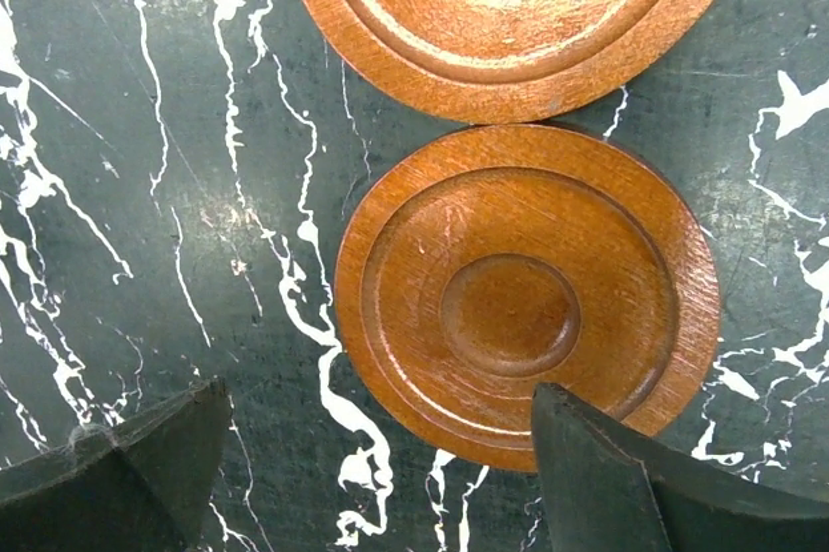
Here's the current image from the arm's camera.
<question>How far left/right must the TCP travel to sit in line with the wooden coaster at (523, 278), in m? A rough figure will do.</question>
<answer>0.04m right</answer>
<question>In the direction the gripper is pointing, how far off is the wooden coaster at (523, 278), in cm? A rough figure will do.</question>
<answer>3cm</answer>
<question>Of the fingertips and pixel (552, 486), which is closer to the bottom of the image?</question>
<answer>pixel (552, 486)</answer>
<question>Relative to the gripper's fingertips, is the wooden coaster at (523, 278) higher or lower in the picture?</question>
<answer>higher</answer>
